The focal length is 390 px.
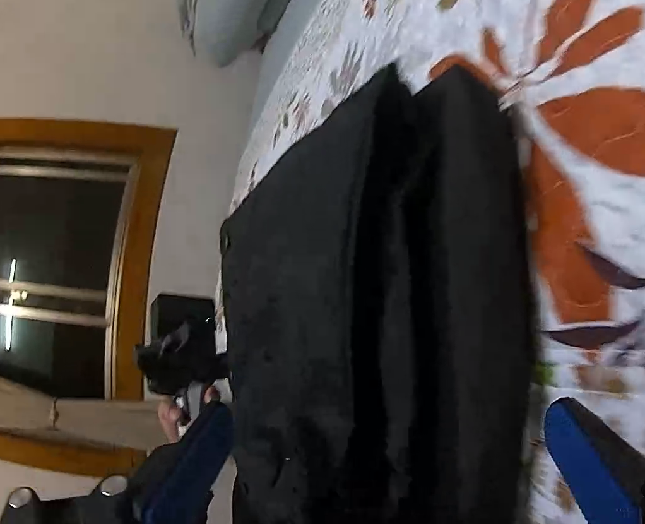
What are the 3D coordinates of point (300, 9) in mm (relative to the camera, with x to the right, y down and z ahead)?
(-82, -644, 840)

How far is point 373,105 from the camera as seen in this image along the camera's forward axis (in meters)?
0.114

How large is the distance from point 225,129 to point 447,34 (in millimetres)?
1904

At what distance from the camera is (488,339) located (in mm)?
105

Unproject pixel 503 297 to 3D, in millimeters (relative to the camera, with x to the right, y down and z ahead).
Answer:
(54, 10, 106)

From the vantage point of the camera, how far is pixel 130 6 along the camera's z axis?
1705mm

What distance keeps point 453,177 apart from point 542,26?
0.072 m

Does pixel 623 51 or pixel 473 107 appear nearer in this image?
pixel 623 51

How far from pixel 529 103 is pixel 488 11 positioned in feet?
0.208

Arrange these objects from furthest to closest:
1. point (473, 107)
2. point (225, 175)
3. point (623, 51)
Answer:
point (225, 175) → point (473, 107) → point (623, 51)

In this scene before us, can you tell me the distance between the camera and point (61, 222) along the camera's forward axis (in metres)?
1.618

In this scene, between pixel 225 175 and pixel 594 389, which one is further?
pixel 225 175

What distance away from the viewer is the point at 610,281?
82 mm

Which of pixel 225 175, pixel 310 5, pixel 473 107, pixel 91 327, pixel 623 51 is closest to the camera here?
pixel 623 51

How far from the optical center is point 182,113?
183.1 cm

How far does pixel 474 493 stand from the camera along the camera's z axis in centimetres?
9.7

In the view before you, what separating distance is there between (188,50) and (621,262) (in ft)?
7.630

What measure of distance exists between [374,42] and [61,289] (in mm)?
1856

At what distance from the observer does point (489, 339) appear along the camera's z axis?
105 mm

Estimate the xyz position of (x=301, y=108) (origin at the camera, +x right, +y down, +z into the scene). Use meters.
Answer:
(-0.041, -0.258, 0.617)

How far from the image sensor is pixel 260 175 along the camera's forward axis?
0.837 meters

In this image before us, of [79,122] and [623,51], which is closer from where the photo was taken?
[623,51]

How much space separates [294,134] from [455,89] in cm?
54.6
